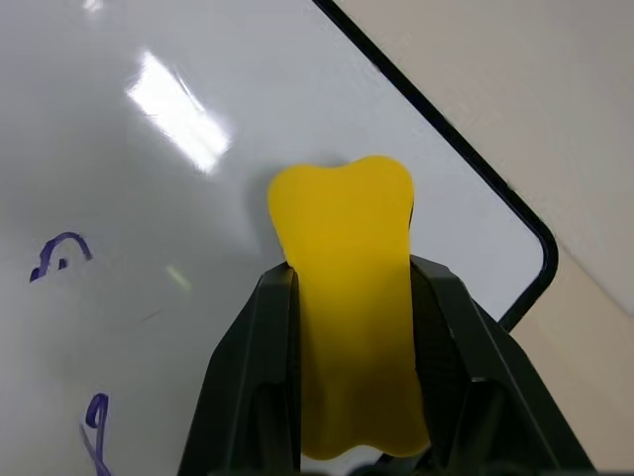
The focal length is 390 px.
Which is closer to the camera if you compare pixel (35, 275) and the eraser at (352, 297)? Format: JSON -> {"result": "eraser at (352, 297)"}
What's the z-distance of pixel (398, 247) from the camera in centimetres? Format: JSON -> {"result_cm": 9.2}
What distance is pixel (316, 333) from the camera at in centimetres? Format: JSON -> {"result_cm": 8.6}
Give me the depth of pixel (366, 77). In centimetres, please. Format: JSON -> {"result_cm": 12.5}
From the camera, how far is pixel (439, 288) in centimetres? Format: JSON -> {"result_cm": 7.9}
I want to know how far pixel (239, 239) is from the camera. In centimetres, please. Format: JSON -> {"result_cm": 11.5}
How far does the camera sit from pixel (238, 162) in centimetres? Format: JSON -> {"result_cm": 11.8}
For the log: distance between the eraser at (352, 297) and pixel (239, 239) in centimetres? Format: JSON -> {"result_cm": 4.3}
